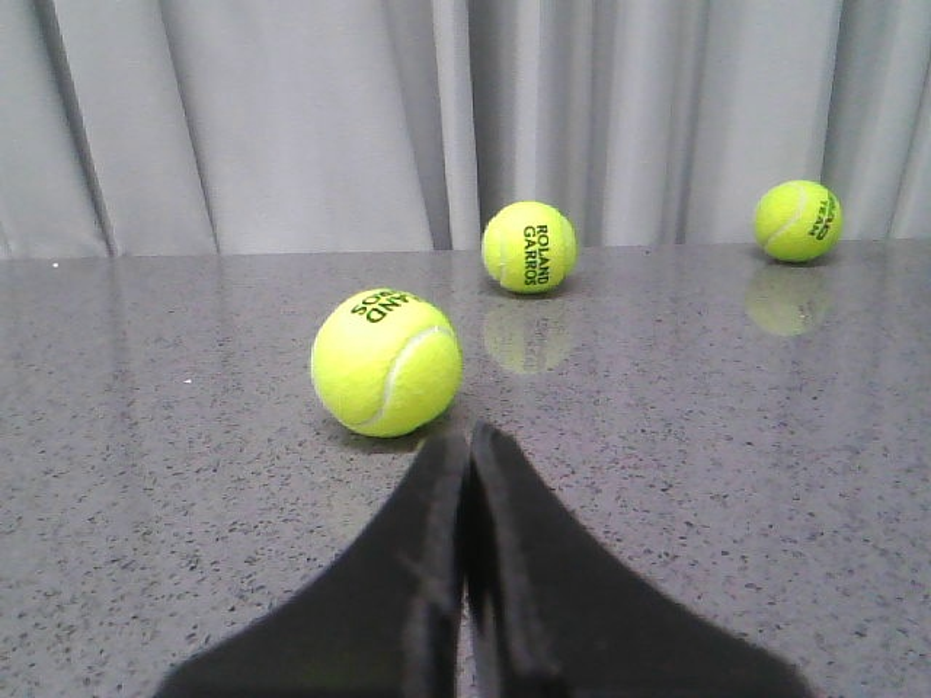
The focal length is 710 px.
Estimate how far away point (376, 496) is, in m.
0.290
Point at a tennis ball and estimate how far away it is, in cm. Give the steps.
Location: (386, 356)
Edges: (333, 415), (438, 310)
Size in the image = sqrt((438 - 333)^2 + (415 - 310)^2) = 148 px
Actual size: about 6.6 cm
Depth = focal length * actual size / size in the image = 710 * 6.6 / 148 = 31.7 cm
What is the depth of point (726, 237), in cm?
67.1
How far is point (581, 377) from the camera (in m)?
0.393
